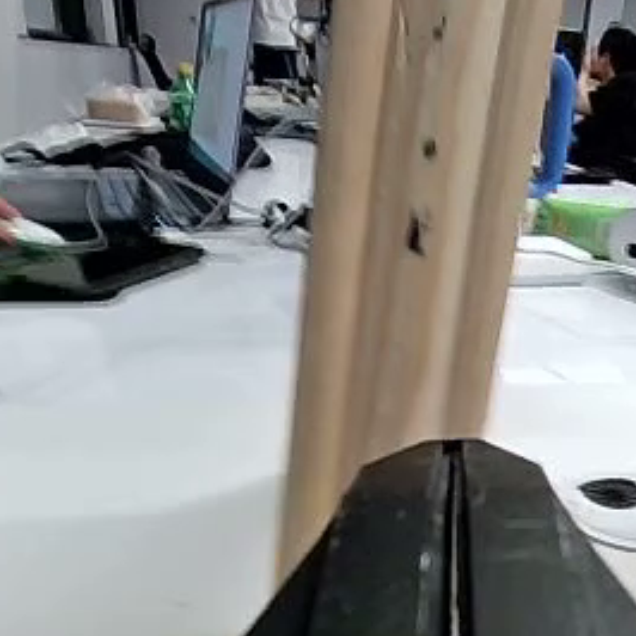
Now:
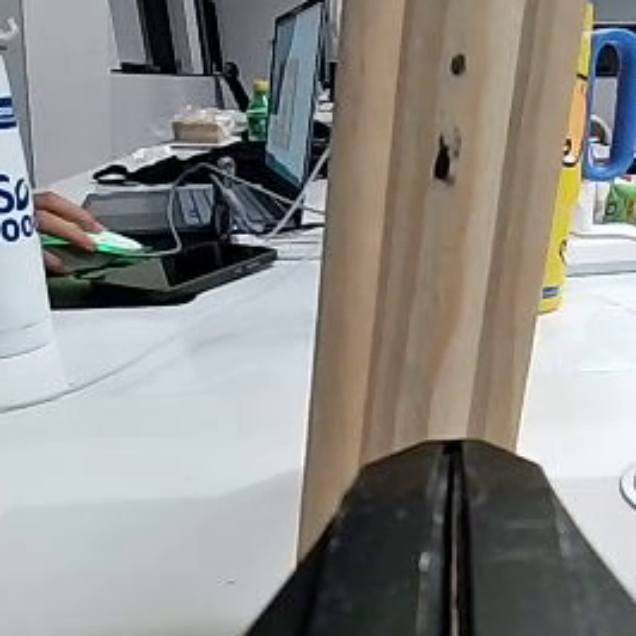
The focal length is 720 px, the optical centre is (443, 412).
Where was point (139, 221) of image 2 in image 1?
[56, 208]
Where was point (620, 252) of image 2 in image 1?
[549, 267]
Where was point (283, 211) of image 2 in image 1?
[210, 206]
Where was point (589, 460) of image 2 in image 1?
hidden
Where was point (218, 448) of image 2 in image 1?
[161, 461]
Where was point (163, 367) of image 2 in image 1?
[95, 372]
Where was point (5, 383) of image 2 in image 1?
out of view
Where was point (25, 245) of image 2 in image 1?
out of view
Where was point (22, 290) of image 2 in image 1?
out of view
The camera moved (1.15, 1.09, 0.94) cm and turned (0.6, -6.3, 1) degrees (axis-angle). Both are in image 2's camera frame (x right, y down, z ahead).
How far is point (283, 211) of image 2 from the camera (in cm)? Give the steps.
Match in image 1: (210, 206)
Lens distortion: small
Corrected for the turn = (210, 206) rotated by (-0.6, 6.3, -1) degrees = (292, 223)
Shift in y = 223 − 211 = 12 px
Pixels from centre = 223 − 412 = -189 px
Depth = (focal length × move down − pixels from centre × move ahead) ÷ shift = (720 × 1.09 − (-189) × 0.94) ÷ 12 = (784.8 − (-177.66)) ÷ 12 = 962.46 ÷ 12 = 80.2 cm
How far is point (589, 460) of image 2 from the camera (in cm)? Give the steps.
Match in image 1: hidden, so can't triangulate
Depth by eye ≈ 30.4 cm
